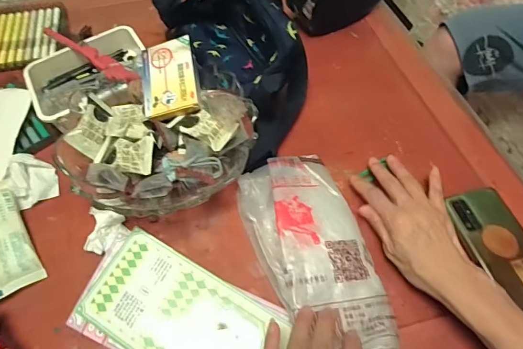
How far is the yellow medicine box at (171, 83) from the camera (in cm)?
46.3
